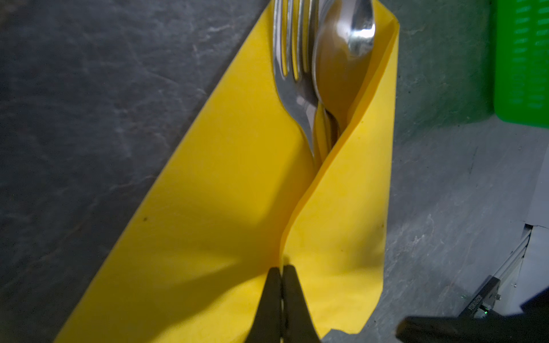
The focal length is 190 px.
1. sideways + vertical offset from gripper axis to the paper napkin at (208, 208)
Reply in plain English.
The in-plane displacement from the gripper axis to the paper napkin at (208, 208) amounts to 1.1 in left and 1.4 in up.
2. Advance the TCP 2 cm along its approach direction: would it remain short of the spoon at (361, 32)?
yes
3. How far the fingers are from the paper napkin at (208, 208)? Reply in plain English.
From the fingertips, the distance to the paper napkin at (208, 208) comes to 1.8 in.
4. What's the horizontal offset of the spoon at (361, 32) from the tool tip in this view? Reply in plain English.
Lining my fingers up with the spoon at (361, 32) takes a sideways move of 1.5 in right.
